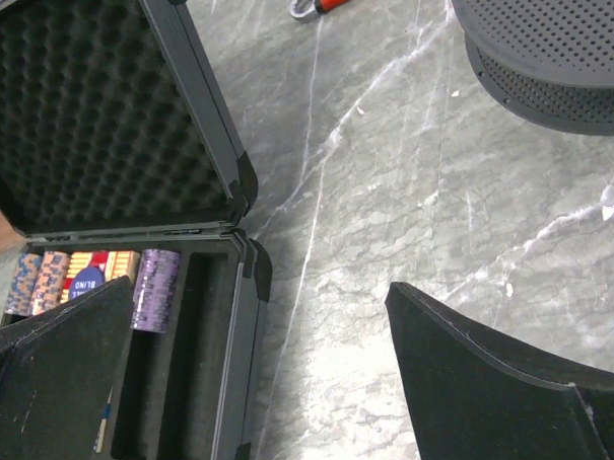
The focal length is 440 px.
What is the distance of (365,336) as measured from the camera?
0.34m

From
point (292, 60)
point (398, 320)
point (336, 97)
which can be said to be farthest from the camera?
point (292, 60)

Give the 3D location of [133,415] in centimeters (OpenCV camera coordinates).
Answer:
(-15.0, 16.1, 36.8)

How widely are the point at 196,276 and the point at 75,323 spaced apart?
0.27 m

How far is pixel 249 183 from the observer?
35.4 cm

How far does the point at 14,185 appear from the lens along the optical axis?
1.556 feet

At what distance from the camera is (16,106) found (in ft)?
1.30

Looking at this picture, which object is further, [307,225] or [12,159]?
[12,159]

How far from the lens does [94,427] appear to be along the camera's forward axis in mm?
116

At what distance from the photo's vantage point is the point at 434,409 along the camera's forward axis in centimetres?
10.7

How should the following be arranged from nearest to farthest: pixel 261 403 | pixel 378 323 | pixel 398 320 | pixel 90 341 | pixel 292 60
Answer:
1. pixel 90 341
2. pixel 398 320
3. pixel 378 323
4. pixel 261 403
5. pixel 292 60

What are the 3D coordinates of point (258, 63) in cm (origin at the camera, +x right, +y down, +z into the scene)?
(-5.1, -17.3, 45.4)

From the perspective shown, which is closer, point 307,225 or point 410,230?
point 410,230

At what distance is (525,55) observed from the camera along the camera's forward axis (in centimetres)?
26.6

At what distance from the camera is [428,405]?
11.2cm

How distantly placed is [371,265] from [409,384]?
0.734 feet

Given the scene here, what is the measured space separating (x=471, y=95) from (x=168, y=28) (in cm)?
22.5

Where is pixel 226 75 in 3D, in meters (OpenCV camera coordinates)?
(-0.088, -0.167, 0.472)

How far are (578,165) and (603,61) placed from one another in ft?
0.24

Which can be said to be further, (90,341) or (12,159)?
(12,159)

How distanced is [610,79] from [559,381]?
0.24 m

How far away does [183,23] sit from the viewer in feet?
0.96

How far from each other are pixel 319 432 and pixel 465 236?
18.4cm
